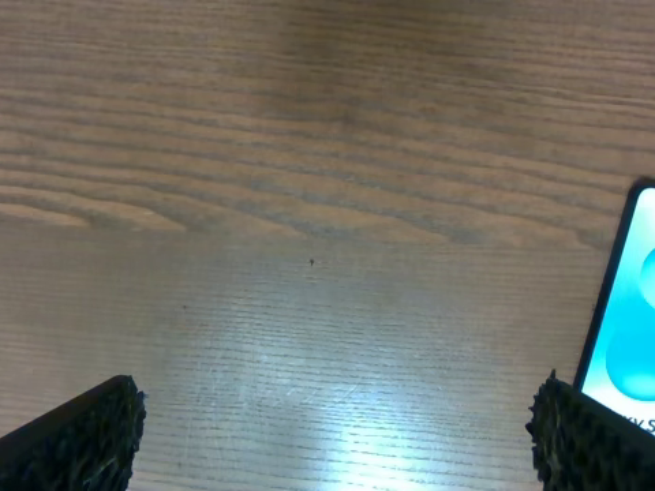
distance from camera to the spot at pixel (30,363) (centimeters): 28.5
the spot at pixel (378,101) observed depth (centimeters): 26.3
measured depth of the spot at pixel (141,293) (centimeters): 27.9
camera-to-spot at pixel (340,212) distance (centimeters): 27.0
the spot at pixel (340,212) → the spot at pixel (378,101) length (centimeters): 7.0
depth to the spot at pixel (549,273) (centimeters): 27.0
